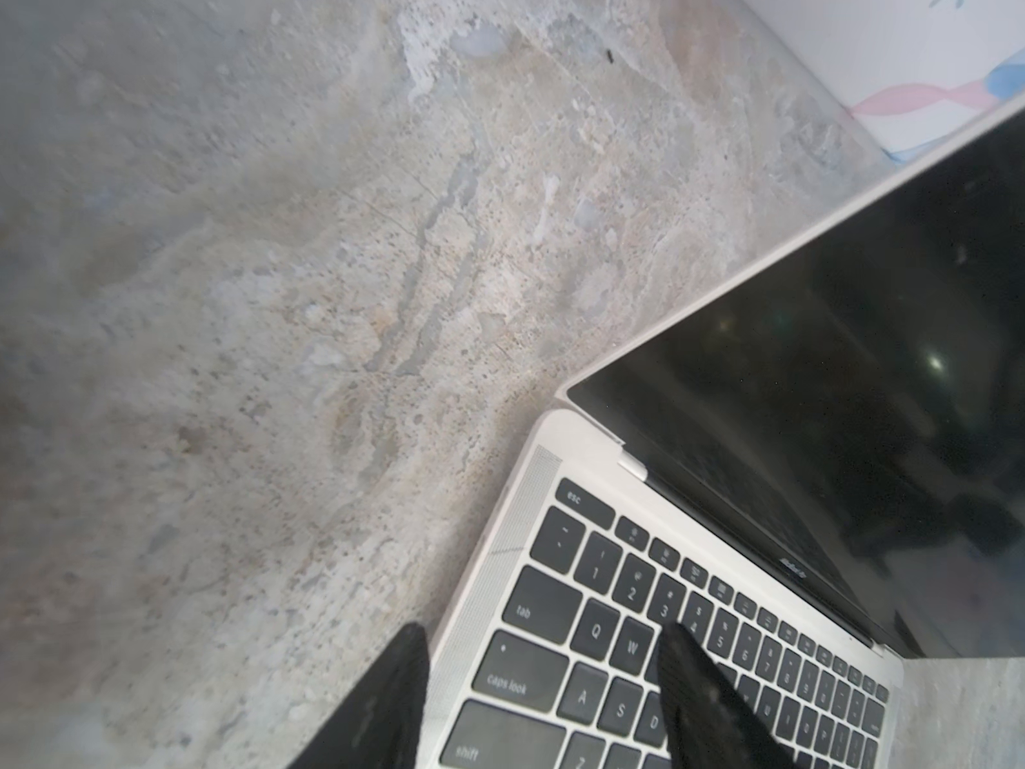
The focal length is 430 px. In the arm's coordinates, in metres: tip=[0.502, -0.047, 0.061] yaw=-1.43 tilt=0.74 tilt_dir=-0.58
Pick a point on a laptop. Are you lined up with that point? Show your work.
Laptop: pixel (858, 474)
Spot straight below the gripper: (484, 587)
Gap right in the picture ≈ 0.112 m
Gap up in the picture ≈ 0.028 m
Picture right, in the arm's axes = (cos(yaw), sin(yaw)) = (cos(-1.43), sin(-1.43)) = (0.140, -0.990)
Picture up, in the arm's axes = (-sin(yaw), cos(yaw)) = (0.990, 0.140)
Move = gap right · picture right + gap up · picture up = 0.112 · (0.140, -0.990) + 0.028 · (0.990, 0.140) = (0.043, -0.107) m
New position = tip + move = (0.502, -0.047) + (0.043, -0.107) = (0.545, -0.154) m
Distance to move = √(0.043² + (-0.107)²) = 0.115 m
Lined up (within 0.02 m)? 0.115 ≥ 0.02, so no
